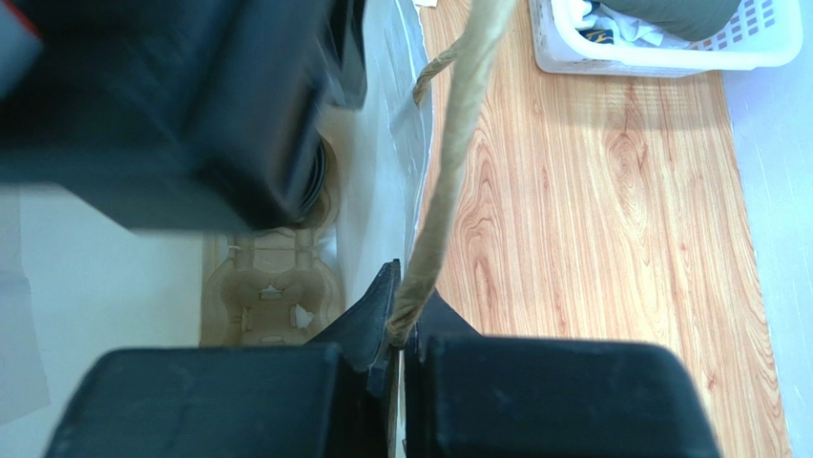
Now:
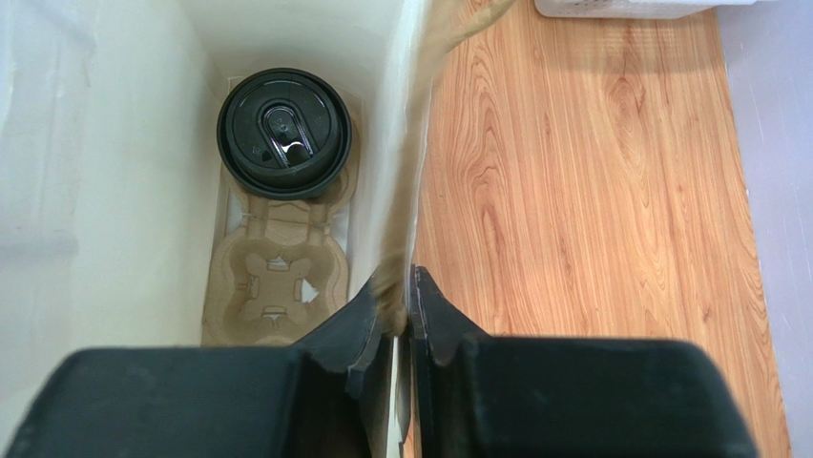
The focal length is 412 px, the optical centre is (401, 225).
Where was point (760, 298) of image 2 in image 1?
[770, 366]
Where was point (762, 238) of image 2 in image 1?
[772, 302]
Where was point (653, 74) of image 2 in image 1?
[655, 131]
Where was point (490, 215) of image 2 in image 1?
[483, 267]
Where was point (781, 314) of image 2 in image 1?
[794, 386]
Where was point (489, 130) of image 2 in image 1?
[486, 181]
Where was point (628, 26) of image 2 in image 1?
[630, 83]
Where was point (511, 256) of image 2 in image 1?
[503, 310]
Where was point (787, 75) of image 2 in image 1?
[793, 139]
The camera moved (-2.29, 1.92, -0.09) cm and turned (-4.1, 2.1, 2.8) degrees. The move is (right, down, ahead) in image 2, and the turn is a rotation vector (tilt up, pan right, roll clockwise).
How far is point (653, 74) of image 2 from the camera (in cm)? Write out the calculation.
In image 1: (655, 131)
Lens distortion: small
Corrected for the turn = (655, 131) rotated by (4.1, -2.1, -2.8) degrees = (634, 90)
Parallax in x = 634 - 653 = -19 px
Pixels from centre = 634 - 401 = 233 px
Depth = (focal length * move right - pixels from centre * move ahead) / parallax = (412 * (-2.29) - 233 * (-0.09)) / (-19) = (-943.48 - (-20.97)) / (-19) = -922.51 / (-19) = 48.6 cm
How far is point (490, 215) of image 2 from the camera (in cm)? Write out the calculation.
In image 1: (483, 267)
Lens distortion: small
Corrected for the turn = (483, 267) rotated by (4.1, -2.1, -2.8) degrees = (468, 234)
Parallax in x = 468 - 490 = -22 px
Pixels from centre = 468 - 401 = 67 px
Depth = (focal length * move right - pixels from centre * move ahead) / parallax = (412 * (-2.29) - 67 * (-0.09)) / (-22) = (-943.48 - (-6.03)) / (-22) = -937.45 / (-22) = 42.6 cm
